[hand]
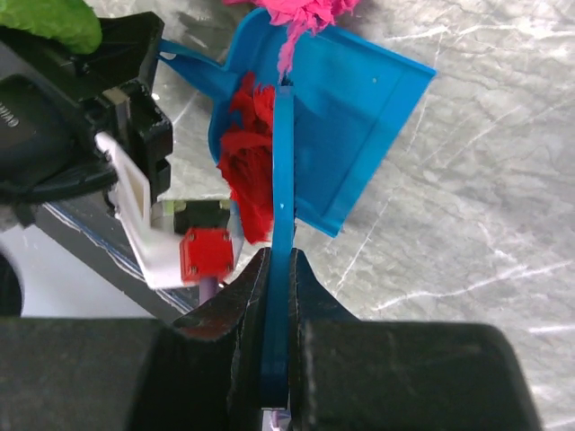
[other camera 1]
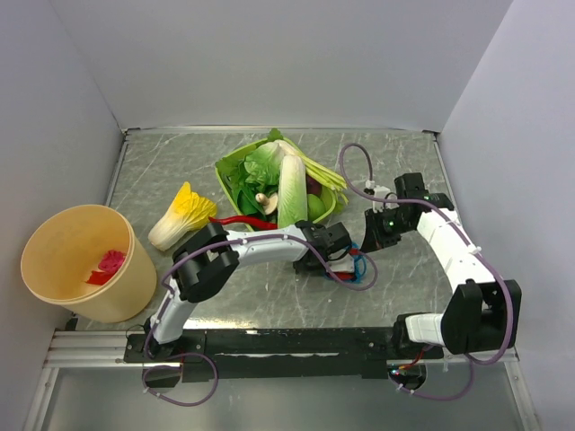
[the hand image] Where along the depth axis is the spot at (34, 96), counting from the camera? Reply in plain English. The camera is 149mm from the spot at (34, 96).
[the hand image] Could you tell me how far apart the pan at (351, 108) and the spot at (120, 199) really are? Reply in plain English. Estimated: 141mm.
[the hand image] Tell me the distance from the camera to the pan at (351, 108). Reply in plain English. Its depth is about 217mm.
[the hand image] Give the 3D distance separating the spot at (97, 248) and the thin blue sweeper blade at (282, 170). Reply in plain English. Roughly 348mm in a straight line.
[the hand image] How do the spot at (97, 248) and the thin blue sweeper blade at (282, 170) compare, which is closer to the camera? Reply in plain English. The thin blue sweeper blade at (282, 170) sits closer.
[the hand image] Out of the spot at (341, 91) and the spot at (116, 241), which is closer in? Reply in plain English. The spot at (341, 91) sits closer.
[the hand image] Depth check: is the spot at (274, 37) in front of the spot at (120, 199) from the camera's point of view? no
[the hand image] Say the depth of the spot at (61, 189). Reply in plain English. Depth: 139mm.
